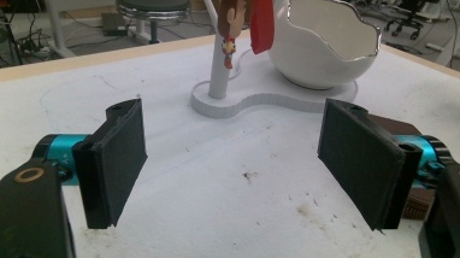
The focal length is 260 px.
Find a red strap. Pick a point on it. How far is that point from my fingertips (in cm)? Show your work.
Where the fingertips would meet: pixel (231, 130), depth ~ 11.4 cm
Red strap: pixel (261, 10), depth ~ 23.4 cm
Forward = object depth - fingertip depth = 23.4 - 11.4 = 12.0 cm
Right of the fingertips ~ 3.7 cm
Down from the fingertips ~ -10.0 cm
Straight-line distance = sqrt(forward**2 + right**2 + down**2) = sqrt(12.0**2 + 3.7**2 + (-10.0)**2) = 16.1 cm
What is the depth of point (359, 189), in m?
0.08
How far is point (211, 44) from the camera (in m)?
0.46
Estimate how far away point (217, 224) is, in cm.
18.5
